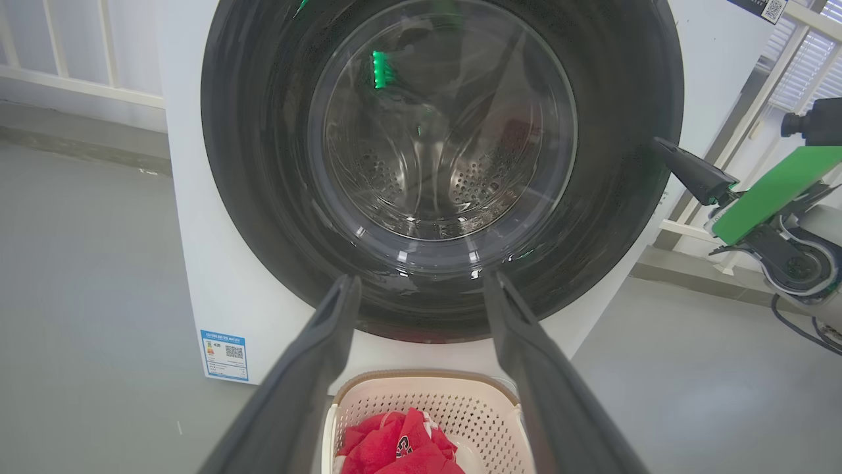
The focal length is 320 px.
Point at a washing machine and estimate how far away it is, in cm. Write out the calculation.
Pixel: (410, 135)
Endpoints: (175, 194), (678, 194)
Span in the image = 678 − 175 = 503 px
Real span ≈ 58.8 cm
Distance from the camera = focal length × real span / span in the image = 320 × 58.8 / 503 = 37.4 cm
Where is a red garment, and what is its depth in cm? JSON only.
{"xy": [390, 446], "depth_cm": 40.8}
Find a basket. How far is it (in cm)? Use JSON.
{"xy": [466, 400], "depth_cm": 51.9}
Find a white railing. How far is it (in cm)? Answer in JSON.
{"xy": [694, 231], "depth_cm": 131.1}
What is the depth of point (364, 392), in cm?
46.8
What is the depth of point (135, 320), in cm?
59.7
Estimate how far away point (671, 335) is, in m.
0.97
